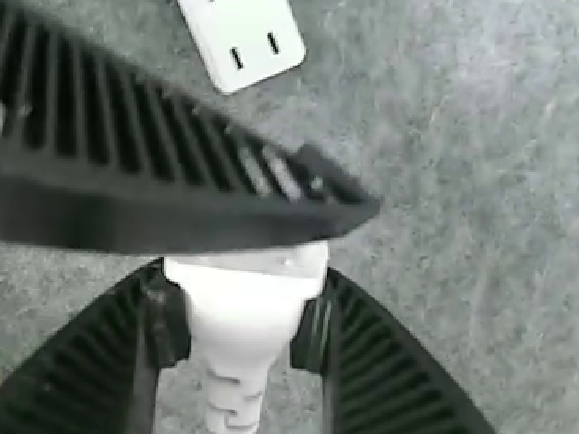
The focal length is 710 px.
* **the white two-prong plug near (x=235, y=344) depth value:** 5.0 in
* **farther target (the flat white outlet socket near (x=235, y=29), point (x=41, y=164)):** The flat white outlet socket near (x=235, y=29)
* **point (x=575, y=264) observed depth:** 11.6 in
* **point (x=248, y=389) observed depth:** 5.4 in
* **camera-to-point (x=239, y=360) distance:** 5.2 in
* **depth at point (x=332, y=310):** 4.7 in
